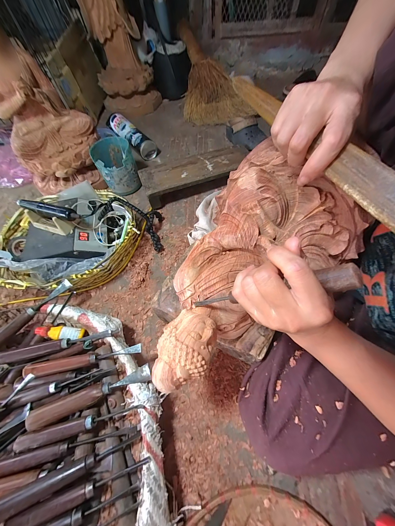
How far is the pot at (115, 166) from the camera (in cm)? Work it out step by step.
Opposite edges: (103, 138), (131, 194)
Real size ≈ 18.9 cm
Apparent size = √((131 − 103)² + (194 − 138)²) = 63 px
Focal length ≈ 200 px
Depth = focal length × real size ÷ apparent size = 200 × 18.9 ÷ 63 = 60.0 cm
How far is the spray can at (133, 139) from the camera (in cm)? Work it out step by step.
Opposite edges: (109, 116), (156, 157)
Real size ≈ 22.6 cm
Apparent size = √((156 − 109)² + (157 − 116)²) = 62 px
Depth = focal length × real size ÷ apparent size = 200 × 22.6 ÷ 62 = 72.9 cm
